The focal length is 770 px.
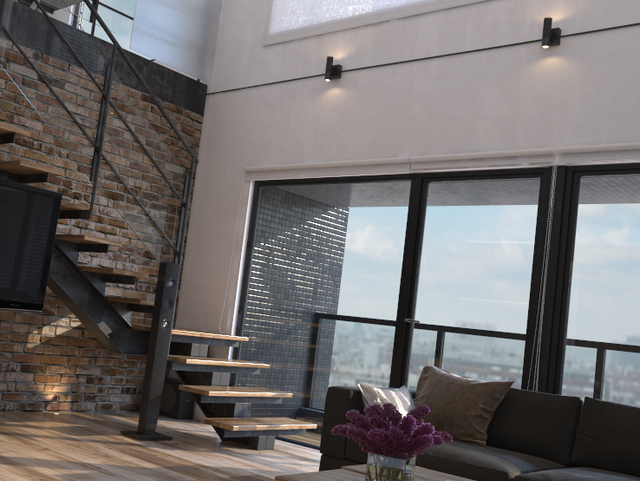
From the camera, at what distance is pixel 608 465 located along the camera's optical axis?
382 cm

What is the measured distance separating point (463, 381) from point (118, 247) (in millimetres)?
3204

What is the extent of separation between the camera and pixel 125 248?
248 inches

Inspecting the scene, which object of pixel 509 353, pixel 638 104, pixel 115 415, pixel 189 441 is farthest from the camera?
pixel 115 415

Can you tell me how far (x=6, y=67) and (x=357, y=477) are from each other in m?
3.18

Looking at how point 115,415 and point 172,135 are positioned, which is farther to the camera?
point 172,135

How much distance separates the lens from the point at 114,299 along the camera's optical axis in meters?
5.49

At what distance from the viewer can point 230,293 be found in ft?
20.9

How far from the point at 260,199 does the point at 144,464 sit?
2758 mm

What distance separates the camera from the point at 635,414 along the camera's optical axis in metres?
3.87

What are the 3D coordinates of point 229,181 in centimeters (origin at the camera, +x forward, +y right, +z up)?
(660, -78, 50)

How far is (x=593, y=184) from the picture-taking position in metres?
4.76

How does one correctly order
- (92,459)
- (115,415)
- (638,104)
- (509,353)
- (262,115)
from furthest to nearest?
(262,115)
(115,415)
(509,353)
(638,104)
(92,459)

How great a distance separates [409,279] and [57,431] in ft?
8.46

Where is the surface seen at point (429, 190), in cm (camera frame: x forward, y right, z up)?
(546, 77, 35)

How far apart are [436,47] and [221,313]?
2.72 metres

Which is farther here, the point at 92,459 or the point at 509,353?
the point at 509,353

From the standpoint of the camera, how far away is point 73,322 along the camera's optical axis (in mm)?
5910

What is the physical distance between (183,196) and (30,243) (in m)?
1.25

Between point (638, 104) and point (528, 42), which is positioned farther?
point (528, 42)

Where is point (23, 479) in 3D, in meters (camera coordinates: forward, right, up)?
(3.52, -1.39, -1.12)

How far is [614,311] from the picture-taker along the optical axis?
15.0 feet

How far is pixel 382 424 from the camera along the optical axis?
8.34ft
